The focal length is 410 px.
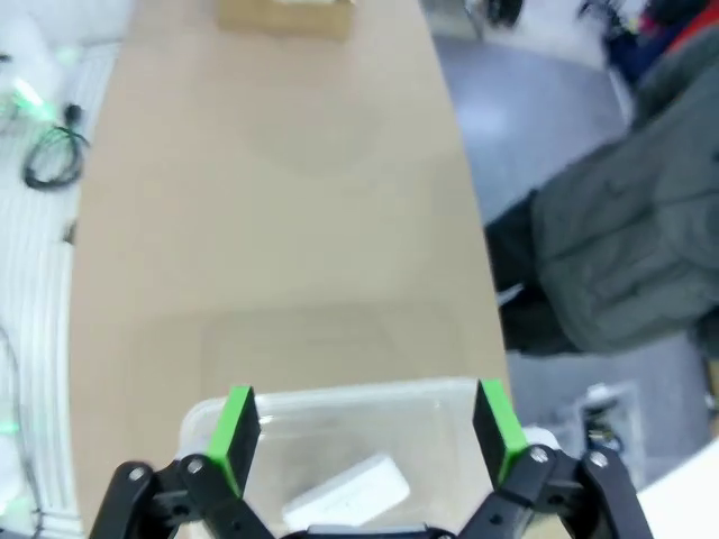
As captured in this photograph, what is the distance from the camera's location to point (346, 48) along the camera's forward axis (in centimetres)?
65.1

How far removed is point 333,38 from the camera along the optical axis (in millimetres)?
654

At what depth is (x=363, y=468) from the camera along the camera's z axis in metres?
0.422

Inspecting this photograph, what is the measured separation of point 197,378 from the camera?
1.527 feet

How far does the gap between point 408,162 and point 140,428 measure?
0.526 m

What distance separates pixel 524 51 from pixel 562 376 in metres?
1.909

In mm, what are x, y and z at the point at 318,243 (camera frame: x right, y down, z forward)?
(-56, -47, 541)

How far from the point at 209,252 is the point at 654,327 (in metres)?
0.684

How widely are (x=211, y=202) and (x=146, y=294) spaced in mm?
153

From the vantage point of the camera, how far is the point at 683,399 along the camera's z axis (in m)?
1.596

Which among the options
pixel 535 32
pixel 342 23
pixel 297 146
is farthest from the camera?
pixel 535 32

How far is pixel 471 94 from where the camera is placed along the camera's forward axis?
1900 mm

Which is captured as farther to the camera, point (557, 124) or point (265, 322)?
point (557, 124)

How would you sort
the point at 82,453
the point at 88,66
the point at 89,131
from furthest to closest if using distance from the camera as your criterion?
the point at 88,66 > the point at 89,131 > the point at 82,453

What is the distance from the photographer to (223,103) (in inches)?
22.84

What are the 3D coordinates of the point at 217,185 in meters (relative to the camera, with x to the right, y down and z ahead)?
(-0.200, -0.129, 0.541)

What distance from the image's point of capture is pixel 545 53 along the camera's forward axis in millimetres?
2161

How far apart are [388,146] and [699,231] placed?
1.532 feet

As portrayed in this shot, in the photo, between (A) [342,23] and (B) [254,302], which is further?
(A) [342,23]

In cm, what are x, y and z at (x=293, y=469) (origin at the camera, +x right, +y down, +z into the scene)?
(-8.0, 23.1, 45.3)

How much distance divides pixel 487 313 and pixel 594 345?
0.287m

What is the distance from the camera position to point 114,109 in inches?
21.60

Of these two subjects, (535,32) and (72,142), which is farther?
(535,32)
